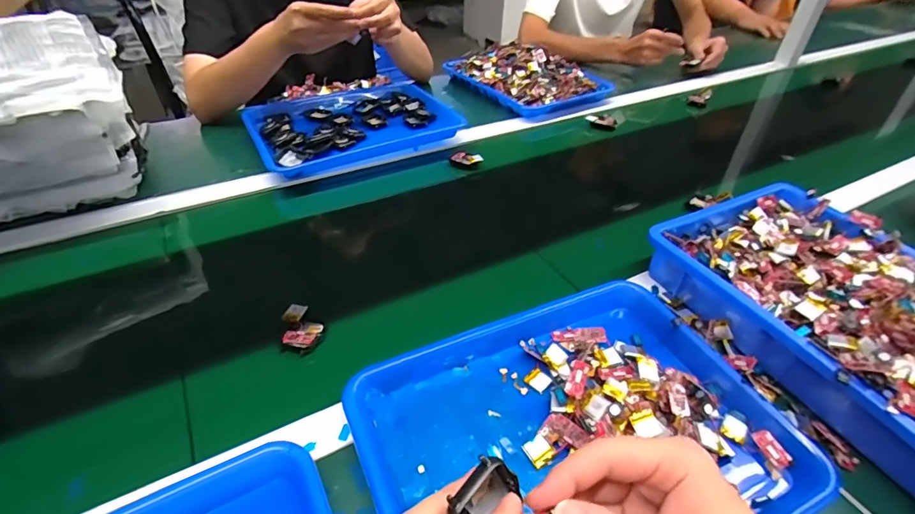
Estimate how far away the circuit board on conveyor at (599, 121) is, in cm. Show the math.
Edge pixels: (584, 119), (616, 119)
True span ≈ 6.2 cm
Apparent span = 616 - 584 = 32 px
Focal length ≈ 460 px
Depth = focal length × true span / apparent span = 460 × 6.2 / 32 = 89.1 cm
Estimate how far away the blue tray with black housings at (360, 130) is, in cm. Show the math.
Edge pixels: (256, 148), (464, 117)
True span ≈ 37.7 cm
Apparent span = √((464 - 256)² + (148 - 117)²) = 210 px
Depth = focal length × true span / apparent span = 460 × 37.7 / 210 = 82.6 cm
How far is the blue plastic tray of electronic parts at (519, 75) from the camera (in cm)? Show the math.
Edge pixels: (444, 64), (614, 90)
True span ≈ 37.5 cm
Apparent span = √((614 - 444)² + (90 - 64)²) = 172 px
Depth = focal length × true span / apparent span = 460 × 37.5 / 172 = 100.3 cm
